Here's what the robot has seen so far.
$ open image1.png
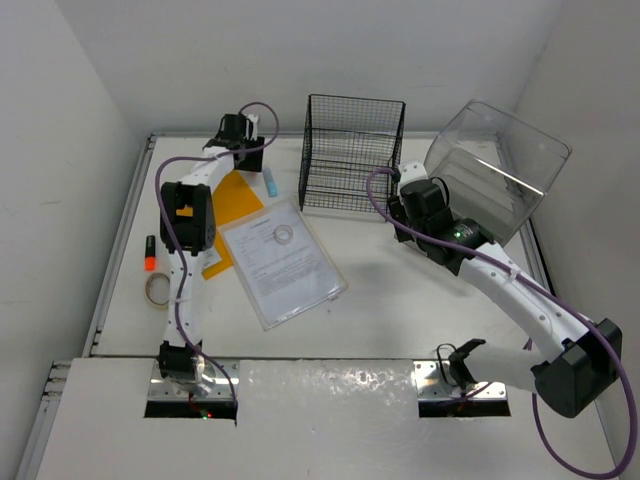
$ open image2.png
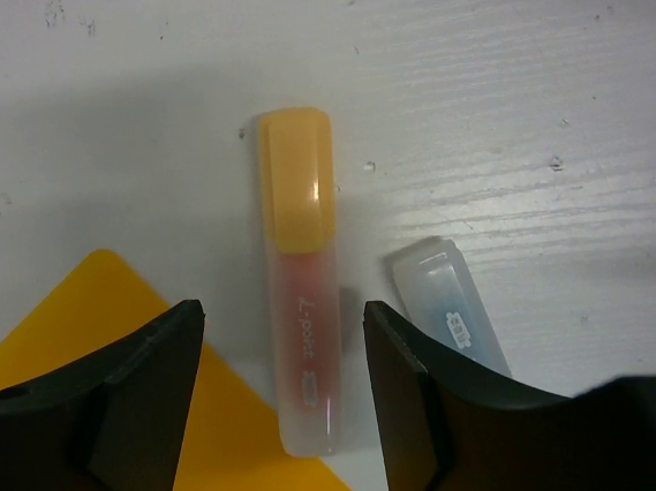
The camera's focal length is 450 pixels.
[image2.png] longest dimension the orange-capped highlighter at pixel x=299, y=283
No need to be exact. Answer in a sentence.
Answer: That's around 12 cm.
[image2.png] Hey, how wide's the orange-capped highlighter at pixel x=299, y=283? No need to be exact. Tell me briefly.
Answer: The orange-capped highlighter at pixel x=299, y=283: about 2 cm.
